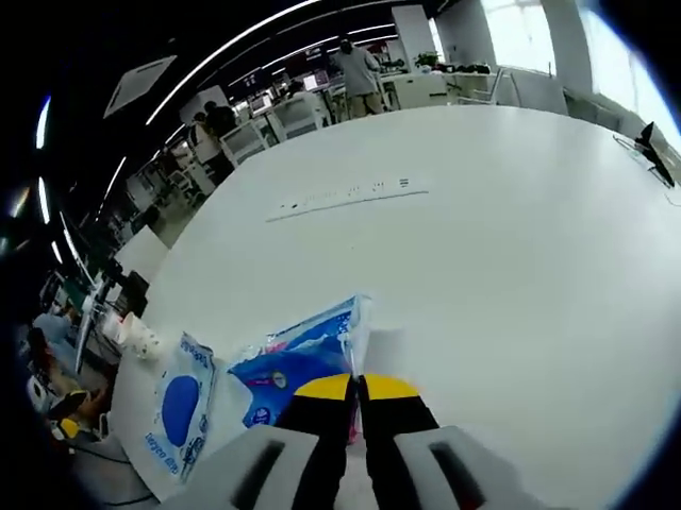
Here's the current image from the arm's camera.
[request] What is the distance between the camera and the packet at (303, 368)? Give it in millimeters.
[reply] 130
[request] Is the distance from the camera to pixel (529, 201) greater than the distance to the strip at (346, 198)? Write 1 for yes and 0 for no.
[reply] 0
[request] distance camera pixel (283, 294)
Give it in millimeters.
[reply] 270
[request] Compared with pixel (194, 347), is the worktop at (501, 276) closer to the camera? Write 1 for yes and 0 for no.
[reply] 1
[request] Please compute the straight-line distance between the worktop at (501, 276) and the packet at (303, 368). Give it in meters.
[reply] 0.201
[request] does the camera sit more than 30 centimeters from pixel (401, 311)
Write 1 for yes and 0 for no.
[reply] 0
